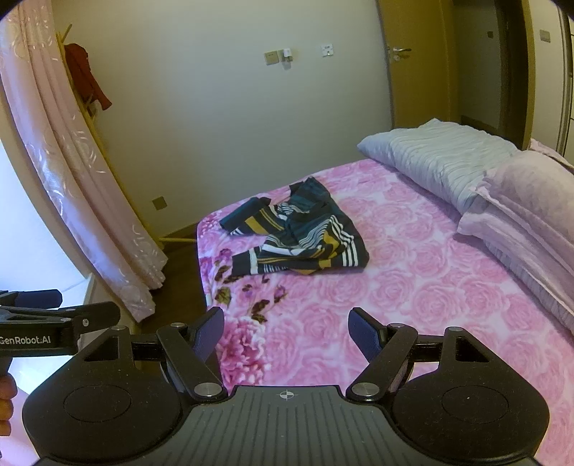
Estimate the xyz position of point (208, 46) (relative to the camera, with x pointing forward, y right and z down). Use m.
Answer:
(1.171, -0.481, -1.166)

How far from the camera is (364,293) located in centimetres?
64.1

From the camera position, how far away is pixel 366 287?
65.2 centimetres

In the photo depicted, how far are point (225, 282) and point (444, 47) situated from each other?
2.242 meters

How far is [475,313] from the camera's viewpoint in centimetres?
51.8

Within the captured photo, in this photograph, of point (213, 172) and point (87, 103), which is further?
point (213, 172)

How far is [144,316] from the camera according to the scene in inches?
48.04

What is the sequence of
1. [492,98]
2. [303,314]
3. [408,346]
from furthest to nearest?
[492,98], [303,314], [408,346]

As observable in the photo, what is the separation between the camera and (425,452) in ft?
0.115

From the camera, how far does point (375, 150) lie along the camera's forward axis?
1.031 metres

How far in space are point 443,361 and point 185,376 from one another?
0.073 meters

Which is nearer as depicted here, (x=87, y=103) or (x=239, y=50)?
(x=87, y=103)

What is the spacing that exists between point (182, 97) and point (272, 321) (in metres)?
1.406

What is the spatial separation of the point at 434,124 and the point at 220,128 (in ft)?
4.017

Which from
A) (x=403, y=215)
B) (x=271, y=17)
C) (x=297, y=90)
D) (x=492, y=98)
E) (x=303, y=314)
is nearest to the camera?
(x=303, y=314)

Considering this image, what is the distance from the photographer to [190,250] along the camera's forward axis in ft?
5.595

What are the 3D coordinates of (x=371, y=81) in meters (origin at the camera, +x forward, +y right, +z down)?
(1.576, 0.559, -1.176)

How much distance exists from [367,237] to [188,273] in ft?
3.798

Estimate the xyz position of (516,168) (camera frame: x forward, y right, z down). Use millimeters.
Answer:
(493, 586, -206)

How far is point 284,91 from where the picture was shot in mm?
1490

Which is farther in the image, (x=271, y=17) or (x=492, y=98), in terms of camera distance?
(x=492, y=98)

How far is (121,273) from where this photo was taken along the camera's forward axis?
1066mm

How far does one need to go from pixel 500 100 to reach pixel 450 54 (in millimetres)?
1147
